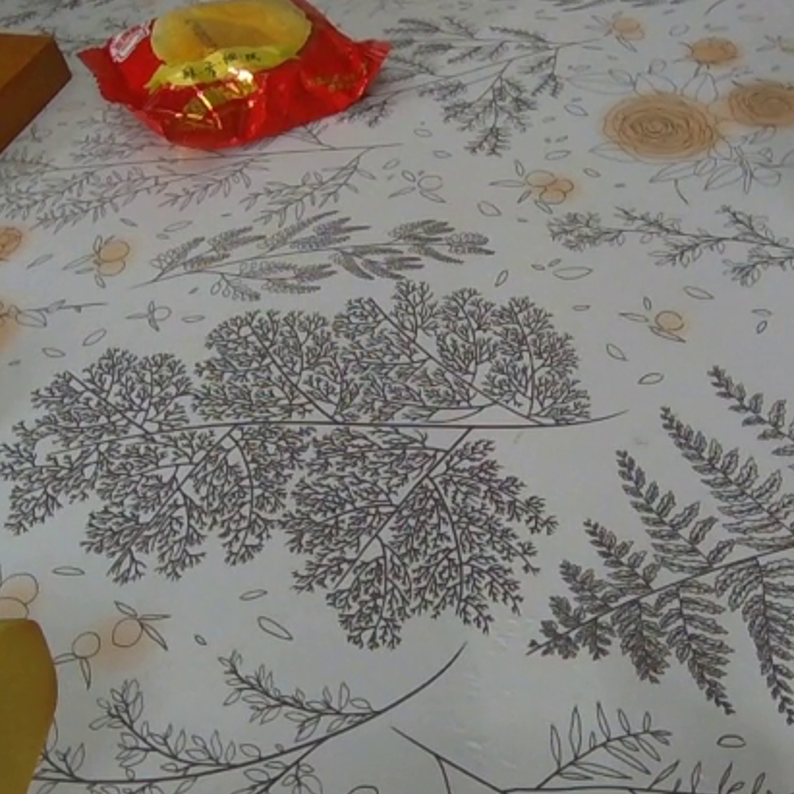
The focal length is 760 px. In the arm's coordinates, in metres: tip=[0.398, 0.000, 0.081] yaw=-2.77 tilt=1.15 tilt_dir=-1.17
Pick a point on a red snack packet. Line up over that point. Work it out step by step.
Red snack packet: pixel (236, 62)
Spot straight below the gripper: (452, 779)
Error right in the picture: about -0.065 m
Error up in the picture: about 0.225 m
Picture right, in the arm's axes = (cos(yaw), sin(yaw)) = (cos(-2.77), sin(-2.77)) = (-0.932, -0.363)
Picture up, in the arm's axes = (-sin(yaw), cos(yaw)) = (0.363, -0.932)
Move = error right * picture right + error up * picture up = -0.065 * (-0.932, -0.363) + 0.225 * (0.363, -0.932) = (0.142, -0.186) m
New position = tip + move = (0.398, 0.000) + (0.142, -0.186) = (0.540, -0.186) m
Distance to move = sqrt(0.142^2 + (-0.186)^2) = 0.234 m
Lined up to begin with (within 0.02 m)? 0.234 >= 0.02, so no
